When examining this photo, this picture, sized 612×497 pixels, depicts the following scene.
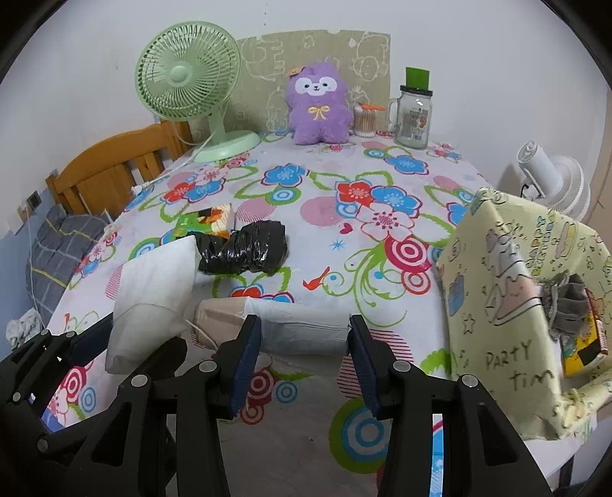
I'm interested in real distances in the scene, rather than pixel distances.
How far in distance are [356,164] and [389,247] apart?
0.684ft

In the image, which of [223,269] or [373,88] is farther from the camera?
[373,88]

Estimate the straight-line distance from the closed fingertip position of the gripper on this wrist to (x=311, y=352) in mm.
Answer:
20

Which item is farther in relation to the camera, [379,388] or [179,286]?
[179,286]

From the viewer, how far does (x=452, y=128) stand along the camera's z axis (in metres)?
0.488

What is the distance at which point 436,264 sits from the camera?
8.26 inches

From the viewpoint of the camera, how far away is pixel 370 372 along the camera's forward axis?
0.251 ft

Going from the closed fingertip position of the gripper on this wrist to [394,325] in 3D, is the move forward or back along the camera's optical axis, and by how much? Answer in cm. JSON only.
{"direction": "forward", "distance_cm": 4.3}

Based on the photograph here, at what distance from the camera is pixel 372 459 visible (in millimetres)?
105

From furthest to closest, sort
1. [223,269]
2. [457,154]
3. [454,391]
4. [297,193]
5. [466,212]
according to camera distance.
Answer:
1. [457,154]
2. [297,193]
3. [223,269]
4. [466,212]
5. [454,391]

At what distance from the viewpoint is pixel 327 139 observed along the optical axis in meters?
0.445

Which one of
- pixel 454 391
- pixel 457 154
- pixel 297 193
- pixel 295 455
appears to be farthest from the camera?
pixel 457 154

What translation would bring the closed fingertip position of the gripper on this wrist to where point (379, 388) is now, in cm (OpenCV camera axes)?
(2.4, 0.6, -6.1)

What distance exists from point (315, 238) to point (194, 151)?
435 mm

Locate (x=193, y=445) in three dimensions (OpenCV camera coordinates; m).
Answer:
(-0.028, 0.046, 0.041)

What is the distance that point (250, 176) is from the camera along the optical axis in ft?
1.215

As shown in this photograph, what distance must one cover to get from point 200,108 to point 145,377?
1.522 ft

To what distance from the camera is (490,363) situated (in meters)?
0.085

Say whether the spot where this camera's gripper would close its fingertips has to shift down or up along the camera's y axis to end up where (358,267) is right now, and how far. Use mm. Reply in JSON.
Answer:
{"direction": "up", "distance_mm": 32}

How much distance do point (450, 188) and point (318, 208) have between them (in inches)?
8.76

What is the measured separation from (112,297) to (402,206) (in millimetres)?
379

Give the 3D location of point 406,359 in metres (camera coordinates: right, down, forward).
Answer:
(0.075, 0.072, 0.151)

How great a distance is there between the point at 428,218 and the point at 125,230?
0.449 meters

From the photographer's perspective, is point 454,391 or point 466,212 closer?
point 454,391

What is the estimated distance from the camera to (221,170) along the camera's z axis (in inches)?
16.02

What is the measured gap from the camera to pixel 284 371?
156 millimetres

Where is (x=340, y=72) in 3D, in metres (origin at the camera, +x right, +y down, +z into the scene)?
(0.089, -0.468, 0.436)
